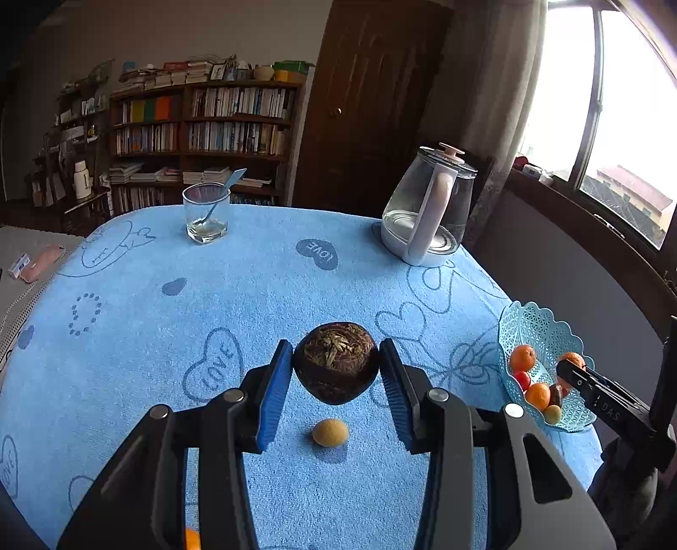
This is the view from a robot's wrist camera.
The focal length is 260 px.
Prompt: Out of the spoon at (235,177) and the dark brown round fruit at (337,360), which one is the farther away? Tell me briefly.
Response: The spoon, I'd say.

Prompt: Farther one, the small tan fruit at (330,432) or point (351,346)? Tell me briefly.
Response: The small tan fruit at (330,432) sits farther back.

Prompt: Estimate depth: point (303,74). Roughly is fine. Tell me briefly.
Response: The camera is 52 in from point (303,74).

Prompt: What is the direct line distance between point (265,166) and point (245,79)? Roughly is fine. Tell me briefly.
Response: approx 26 in

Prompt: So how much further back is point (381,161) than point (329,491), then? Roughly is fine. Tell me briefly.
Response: 65 in behind.

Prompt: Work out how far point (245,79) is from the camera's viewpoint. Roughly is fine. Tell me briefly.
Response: Close to 49 in.

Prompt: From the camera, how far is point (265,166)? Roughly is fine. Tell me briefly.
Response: 67 in or so.

